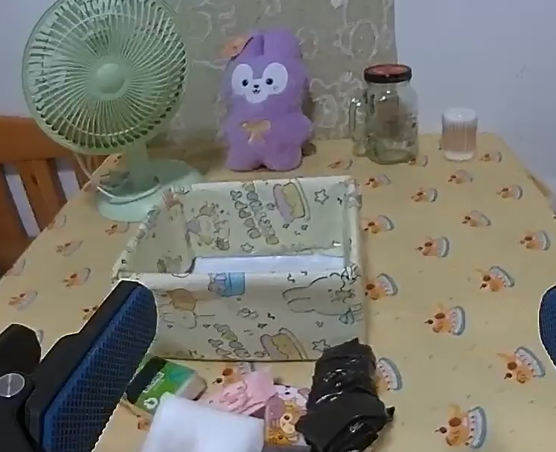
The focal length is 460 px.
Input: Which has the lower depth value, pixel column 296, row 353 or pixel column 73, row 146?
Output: Pixel column 296, row 353
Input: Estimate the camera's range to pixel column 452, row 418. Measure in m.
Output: 0.294 meters
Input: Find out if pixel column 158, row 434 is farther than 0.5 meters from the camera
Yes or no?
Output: No
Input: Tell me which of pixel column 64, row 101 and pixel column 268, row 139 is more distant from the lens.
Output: Pixel column 268, row 139
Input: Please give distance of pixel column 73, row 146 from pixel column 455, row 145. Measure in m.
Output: 0.538 meters
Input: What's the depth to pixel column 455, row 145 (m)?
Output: 0.642 meters
